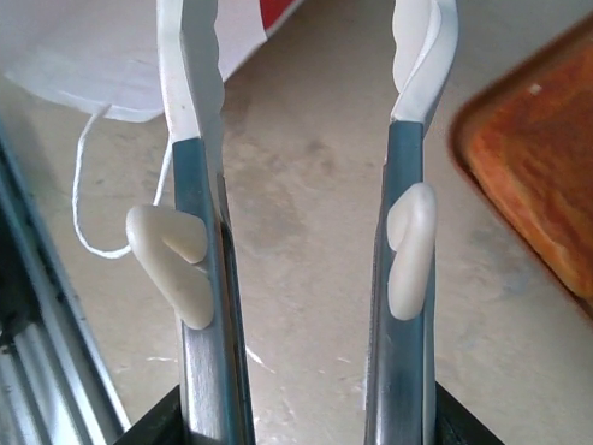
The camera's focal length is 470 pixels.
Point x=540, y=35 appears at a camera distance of 31 centimetres.
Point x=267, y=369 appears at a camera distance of 29 centimetres.
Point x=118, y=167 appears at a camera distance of 38 centimetres.
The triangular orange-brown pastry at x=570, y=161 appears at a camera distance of 23 centimetres.
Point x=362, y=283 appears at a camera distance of 29 centimetres.
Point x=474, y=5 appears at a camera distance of 33 centimetres.
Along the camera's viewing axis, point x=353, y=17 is 36 centimetres out.
